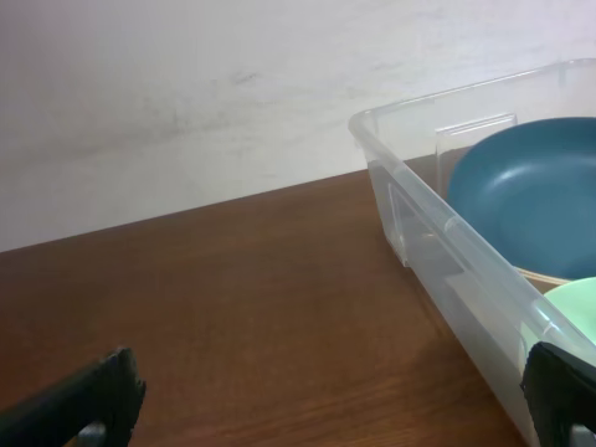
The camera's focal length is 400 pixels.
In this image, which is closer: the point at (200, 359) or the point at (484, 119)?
the point at (200, 359)
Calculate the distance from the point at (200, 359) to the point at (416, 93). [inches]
about 18.2 in
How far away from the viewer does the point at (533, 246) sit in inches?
about 13.3 in
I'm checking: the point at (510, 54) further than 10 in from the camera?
yes
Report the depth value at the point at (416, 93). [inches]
about 22.9 in
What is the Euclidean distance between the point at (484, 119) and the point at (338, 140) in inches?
about 9.4 in
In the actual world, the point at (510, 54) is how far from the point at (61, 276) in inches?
about 27.3 in
